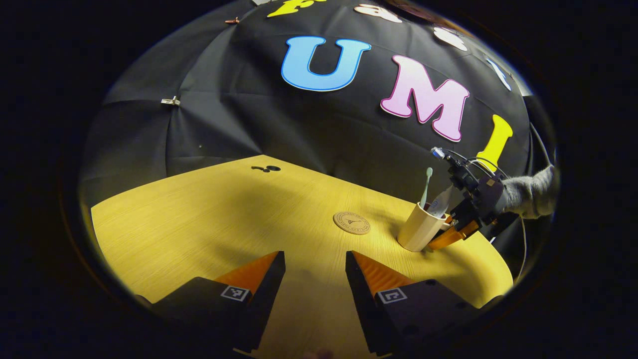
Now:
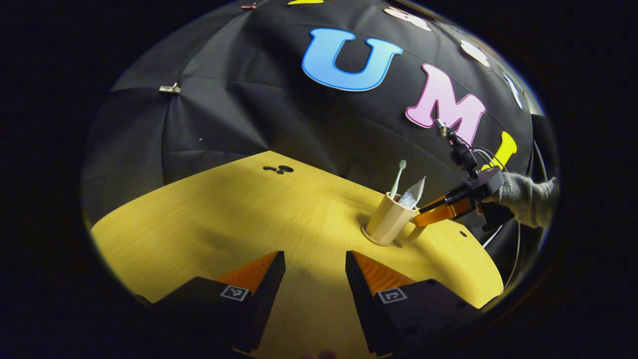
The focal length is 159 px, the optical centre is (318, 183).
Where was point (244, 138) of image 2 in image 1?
[239, 144]
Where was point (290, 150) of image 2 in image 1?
[281, 153]
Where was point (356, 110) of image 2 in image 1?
[334, 109]
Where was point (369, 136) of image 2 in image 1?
[349, 132]
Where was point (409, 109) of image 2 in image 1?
[384, 101]
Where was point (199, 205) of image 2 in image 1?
[188, 191]
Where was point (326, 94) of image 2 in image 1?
[305, 98]
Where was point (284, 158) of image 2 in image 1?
[275, 160]
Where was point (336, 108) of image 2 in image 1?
[315, 109]
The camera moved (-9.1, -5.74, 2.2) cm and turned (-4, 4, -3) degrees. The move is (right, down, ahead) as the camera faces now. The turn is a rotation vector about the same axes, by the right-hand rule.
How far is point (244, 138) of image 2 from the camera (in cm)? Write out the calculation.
In image 1: (239, 144)
Lens distortion: too large to triangulate
Depth by eye ≈ 57.7 cm
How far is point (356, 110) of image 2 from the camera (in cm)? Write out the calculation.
In image 1: (334, 109)
Lens distortion: too large to triangulate
Depth by eye ≈ 47.7 cm
